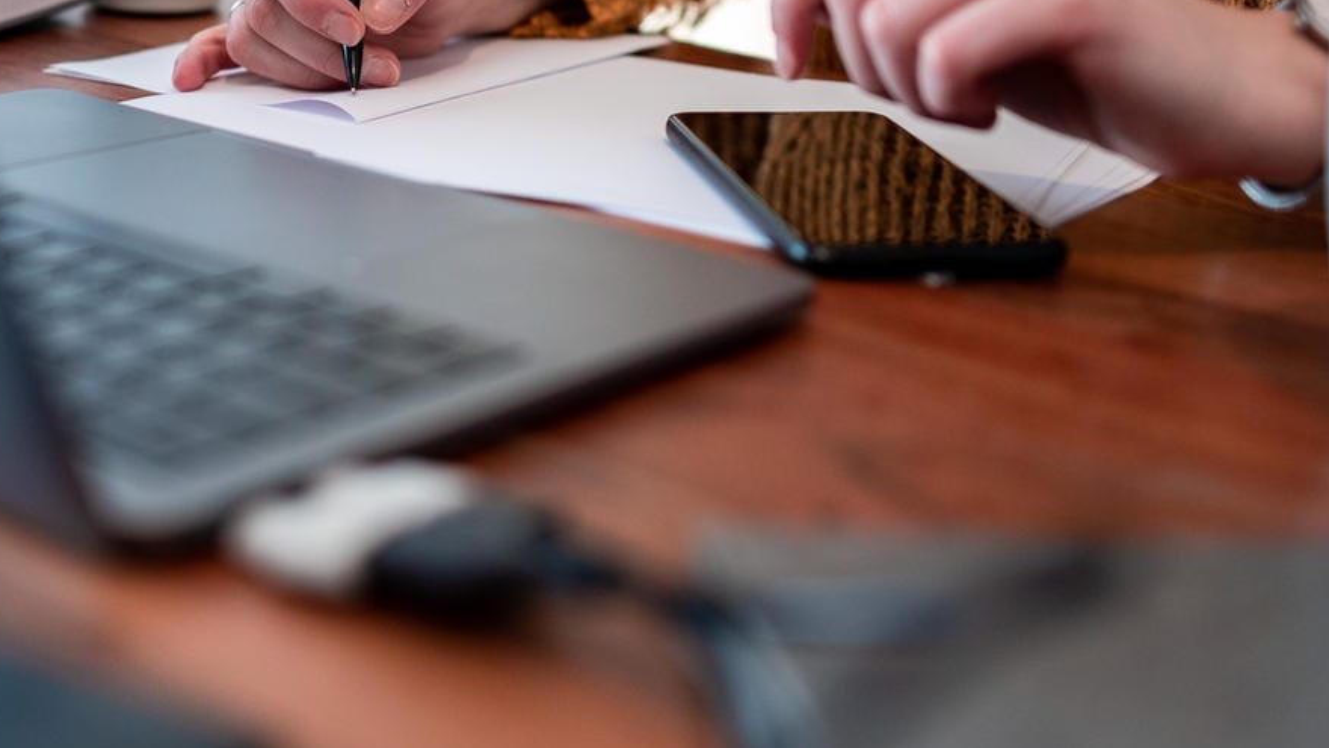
Prompt: Tell me how far it is between the smartphone @ 861,197 and the laptop keyboard @ 201,339. Use millimetres. Just the number.
Response: 198

Prompt: Say how far the surface at 841,272 is from the white cable connector @ 343,522. Use millimetres. Just the number.
Response: 189

Prompt: Which of the laptop keyboard @ 201,339 or the white cable connector @ 343,522 is the shorter distance from the camera?
Response: white cable connector

Prompt: Estimate the distance from the camera to the smartphone @ 861,197. Use millimetres. Just the number.
Response: 502

Prompt: Tell me how far into the scene the surface at 135,579 sits, measured from the camera. Use millimetres. Just the number.
Response: 321

Prompt: Given the surface at 841,272 and the surface at 633,720, return the one farther from the camera.
Response: surface at 841,272

Prompt: depth from camera for the surface at 1169,67
Use millimetres. Just the number.
Response: 470

